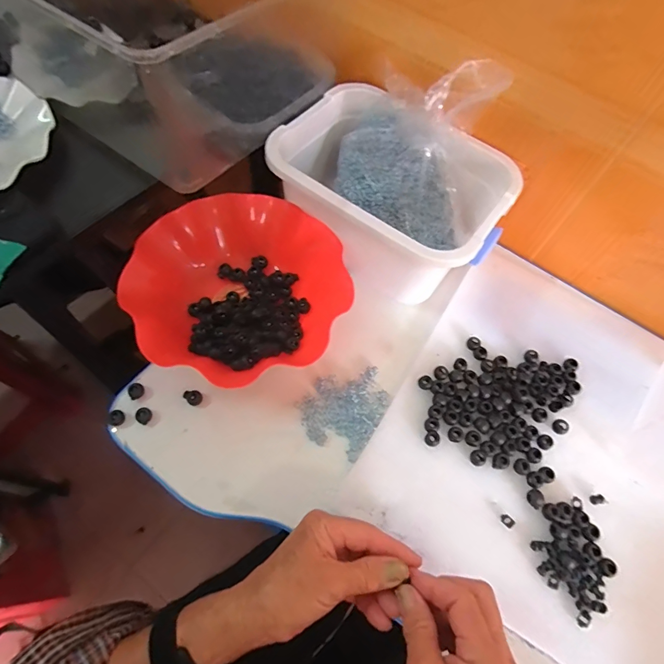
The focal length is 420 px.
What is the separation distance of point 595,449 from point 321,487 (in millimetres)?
285

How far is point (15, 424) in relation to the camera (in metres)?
0.956

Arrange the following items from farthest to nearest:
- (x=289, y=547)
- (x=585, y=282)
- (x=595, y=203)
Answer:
1. (x=585, y=282)
2. (x=595, y=203)
3. (x=289, y=547)

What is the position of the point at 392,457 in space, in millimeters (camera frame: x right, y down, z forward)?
(60, 124, 414)

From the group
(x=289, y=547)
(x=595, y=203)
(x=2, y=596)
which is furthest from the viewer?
(x=2, y=596)

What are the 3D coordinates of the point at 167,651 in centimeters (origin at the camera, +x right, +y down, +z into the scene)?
(-11.8, 22.9, 30.0)

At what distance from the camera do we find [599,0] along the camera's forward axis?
1.143ft

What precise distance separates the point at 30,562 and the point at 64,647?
0.726 metres

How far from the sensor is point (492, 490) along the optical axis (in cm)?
40.7

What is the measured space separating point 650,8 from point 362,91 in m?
0.289

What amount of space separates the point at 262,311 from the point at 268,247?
0.095 m

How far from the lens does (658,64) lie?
0.349m

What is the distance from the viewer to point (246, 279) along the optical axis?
0.499 meters

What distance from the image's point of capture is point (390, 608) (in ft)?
1.054

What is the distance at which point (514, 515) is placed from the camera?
15.62 inches

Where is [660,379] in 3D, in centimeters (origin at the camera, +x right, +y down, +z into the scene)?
(36.9, 5.3, 47.0)

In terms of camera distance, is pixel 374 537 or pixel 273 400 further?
pixel 273 400

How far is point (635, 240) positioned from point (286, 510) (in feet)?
1.532

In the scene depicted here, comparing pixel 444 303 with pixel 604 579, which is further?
pixel 444 303

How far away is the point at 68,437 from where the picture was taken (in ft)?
3.287

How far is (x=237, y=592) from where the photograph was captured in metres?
0.301

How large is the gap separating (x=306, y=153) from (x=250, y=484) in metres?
0.385

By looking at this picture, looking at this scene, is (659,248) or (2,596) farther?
(2,596)
